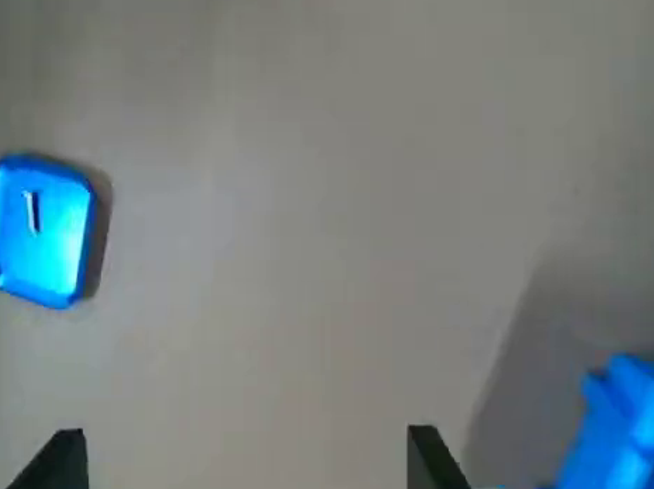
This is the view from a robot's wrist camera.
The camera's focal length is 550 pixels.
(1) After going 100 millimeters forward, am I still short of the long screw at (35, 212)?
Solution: Yes.
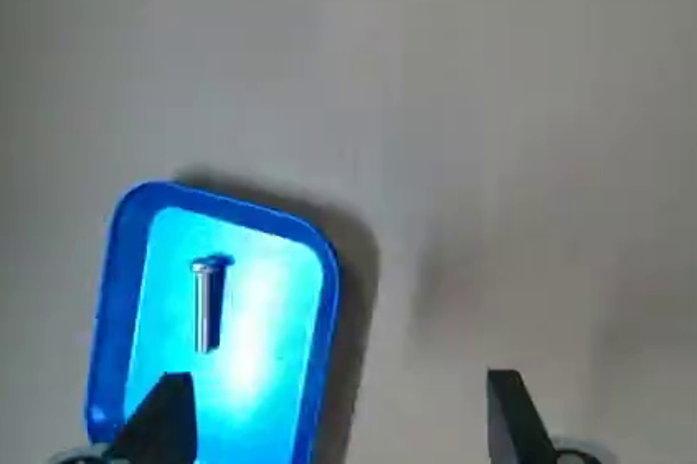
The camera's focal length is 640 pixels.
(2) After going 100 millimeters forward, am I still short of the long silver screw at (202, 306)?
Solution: No.
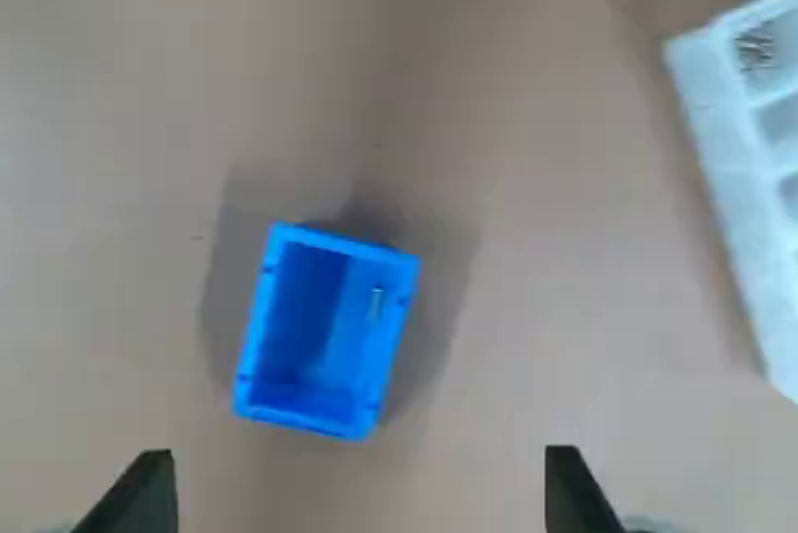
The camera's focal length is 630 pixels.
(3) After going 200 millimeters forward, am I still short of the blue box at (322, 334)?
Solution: Yes.
